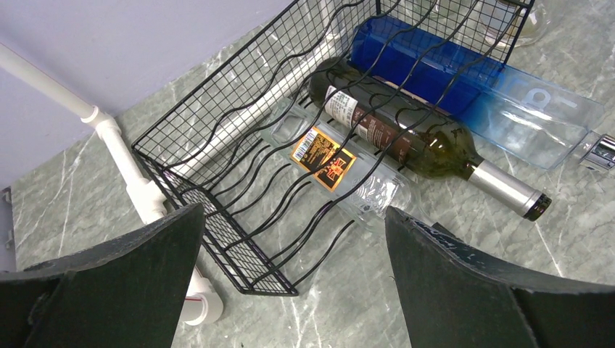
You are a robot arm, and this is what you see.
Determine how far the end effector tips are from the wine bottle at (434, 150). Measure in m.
About 0.226 m

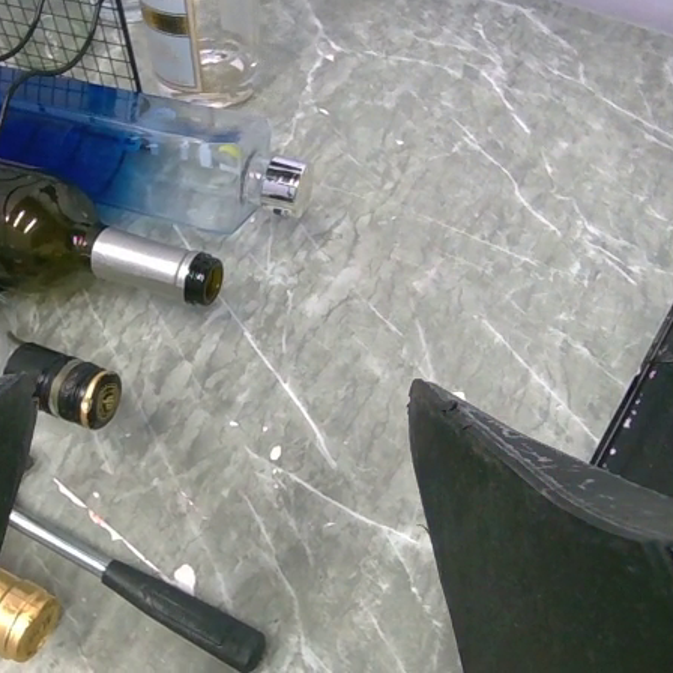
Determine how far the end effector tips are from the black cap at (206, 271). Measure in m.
About 0.196 m

